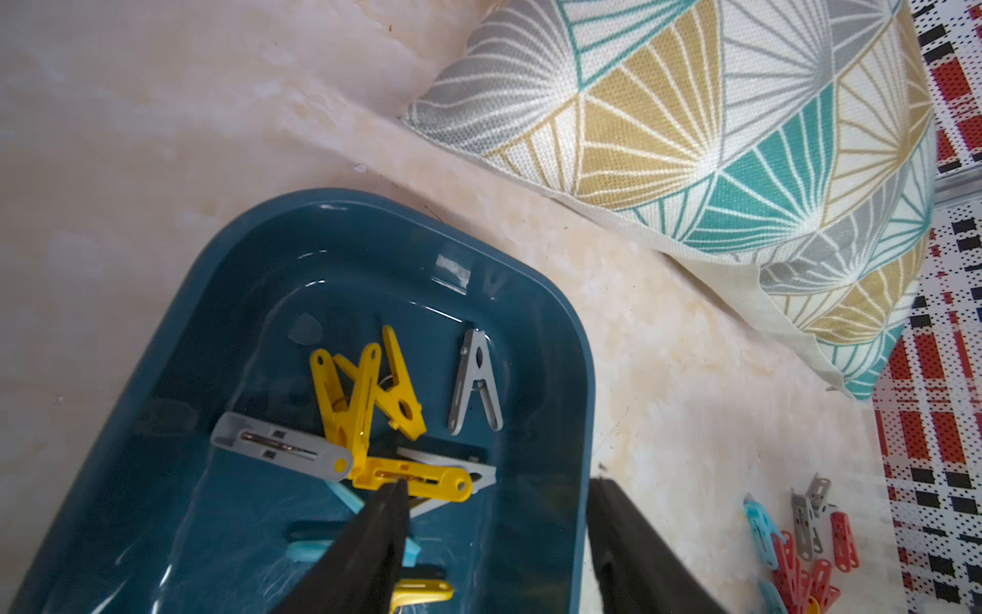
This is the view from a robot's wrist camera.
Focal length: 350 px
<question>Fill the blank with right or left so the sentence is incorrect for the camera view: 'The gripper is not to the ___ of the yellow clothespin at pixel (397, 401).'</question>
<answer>Right.</answer>
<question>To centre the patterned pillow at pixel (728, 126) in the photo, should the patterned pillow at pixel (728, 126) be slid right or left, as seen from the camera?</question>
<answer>Left.</answer>
